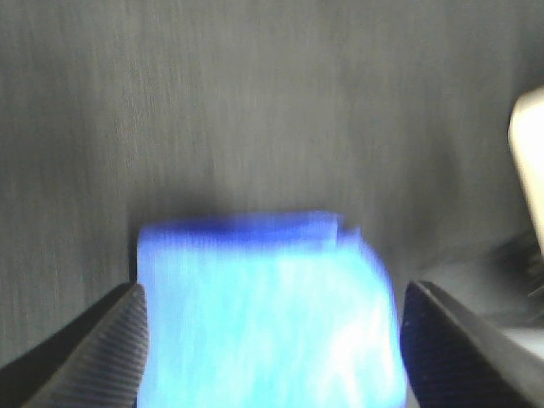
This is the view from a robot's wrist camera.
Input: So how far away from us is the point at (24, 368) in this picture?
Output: 79 mm
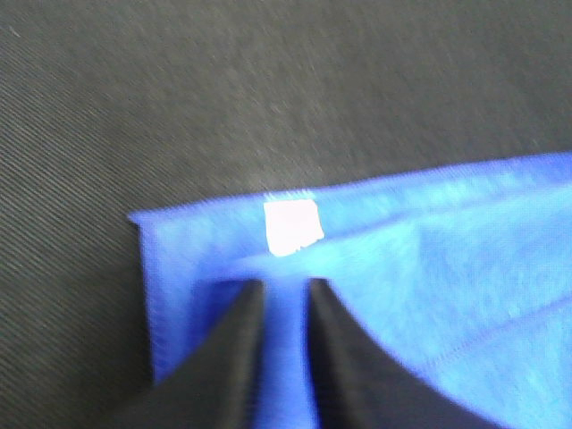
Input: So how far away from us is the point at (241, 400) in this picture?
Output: 68 mm
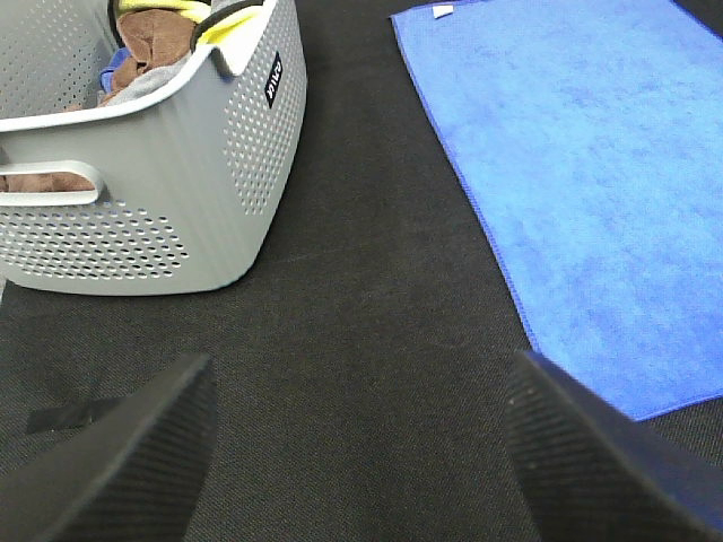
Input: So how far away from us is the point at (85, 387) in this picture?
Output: 418 mm
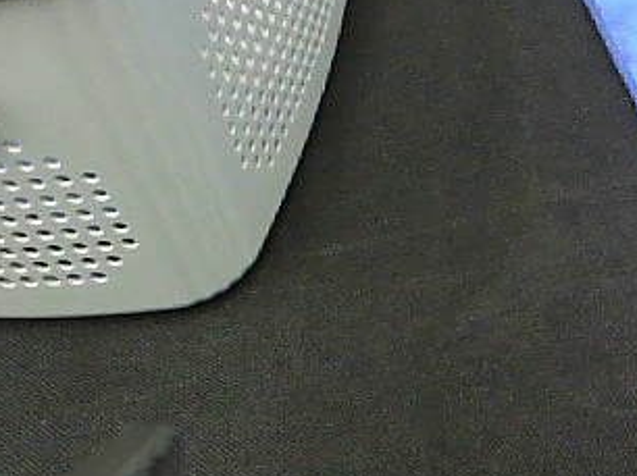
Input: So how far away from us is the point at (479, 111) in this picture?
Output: 519 mm
